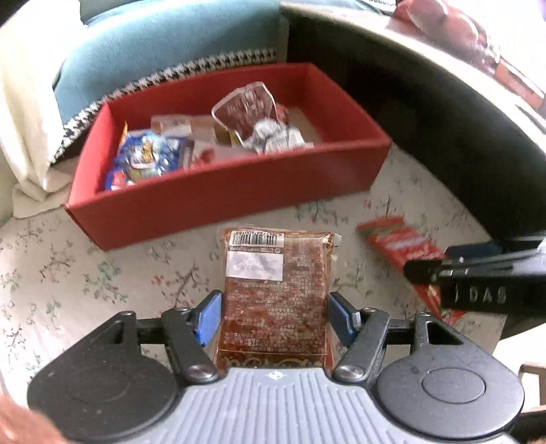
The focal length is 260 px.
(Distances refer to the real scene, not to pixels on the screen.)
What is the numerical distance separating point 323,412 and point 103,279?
217 mm

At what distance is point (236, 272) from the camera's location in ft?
0.486

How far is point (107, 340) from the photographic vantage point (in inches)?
2.76

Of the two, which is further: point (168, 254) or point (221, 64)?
point (221, 64)

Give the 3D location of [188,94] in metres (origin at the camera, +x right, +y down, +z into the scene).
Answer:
(-0.109, -0.178, 0.268)

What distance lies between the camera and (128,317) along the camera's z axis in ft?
0.272

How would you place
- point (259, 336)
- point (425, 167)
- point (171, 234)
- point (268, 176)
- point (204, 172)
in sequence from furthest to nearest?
point (425, 167)
point (171, 234)
point (268, 176)
point (204, 172)
point (259, 336)

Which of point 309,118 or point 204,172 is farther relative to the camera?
point 309,118

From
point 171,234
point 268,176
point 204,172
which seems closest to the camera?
point 204,172

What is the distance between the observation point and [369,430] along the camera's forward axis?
4.0 cm

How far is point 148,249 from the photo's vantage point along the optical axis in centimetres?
20.7

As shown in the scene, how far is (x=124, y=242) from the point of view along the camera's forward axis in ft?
0.658

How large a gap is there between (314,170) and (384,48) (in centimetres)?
19.9

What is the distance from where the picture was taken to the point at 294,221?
0.234m

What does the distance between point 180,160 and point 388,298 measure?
0.740ft

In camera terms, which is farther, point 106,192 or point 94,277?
point 94,277

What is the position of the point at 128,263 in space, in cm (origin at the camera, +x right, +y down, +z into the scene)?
(-13.1, 2.4, 19.8)

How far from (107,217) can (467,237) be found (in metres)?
0.376

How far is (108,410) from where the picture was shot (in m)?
0.038

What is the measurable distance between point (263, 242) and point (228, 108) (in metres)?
0.159

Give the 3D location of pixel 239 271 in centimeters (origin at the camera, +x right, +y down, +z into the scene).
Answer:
(-2.1, 2.0, 14.8)

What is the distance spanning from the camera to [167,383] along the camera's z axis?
0.171ft

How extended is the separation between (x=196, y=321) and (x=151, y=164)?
0.166 m
